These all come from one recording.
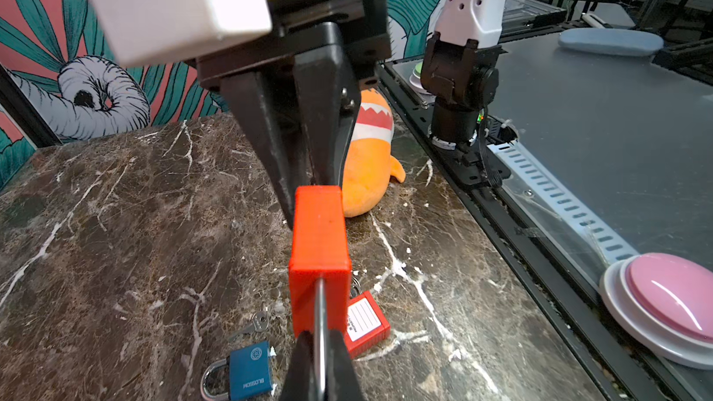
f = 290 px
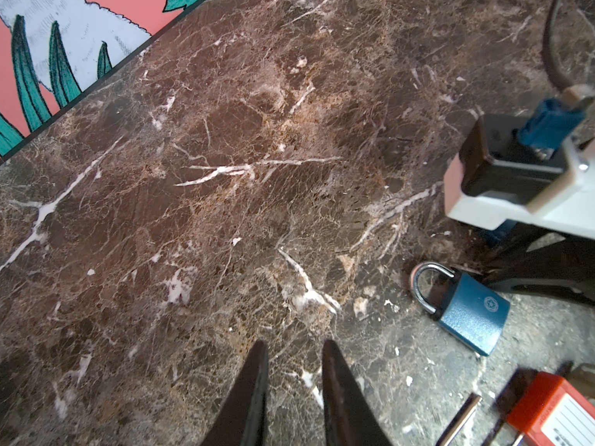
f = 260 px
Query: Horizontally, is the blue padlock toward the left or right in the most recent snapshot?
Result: Right
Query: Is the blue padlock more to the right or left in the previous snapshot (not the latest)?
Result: Left
